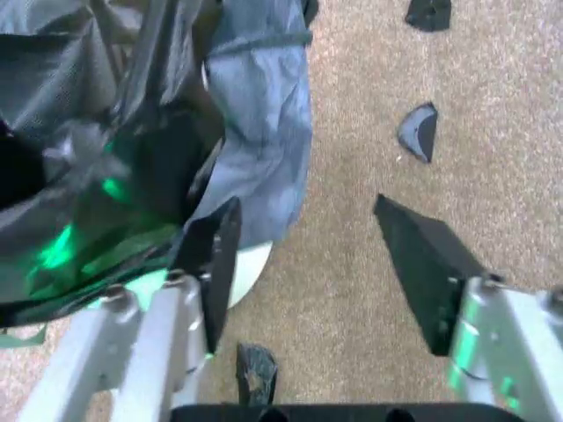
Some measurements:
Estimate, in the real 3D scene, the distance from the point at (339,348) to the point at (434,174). 0.196 metres.
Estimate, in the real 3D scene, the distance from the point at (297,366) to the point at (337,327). 0.055 metres.
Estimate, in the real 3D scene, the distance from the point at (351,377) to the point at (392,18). 0.383 metres.
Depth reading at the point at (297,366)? 0.321 metres.
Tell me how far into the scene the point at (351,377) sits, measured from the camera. 0.308 metres.
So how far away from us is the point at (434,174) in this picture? 0.352 metres.
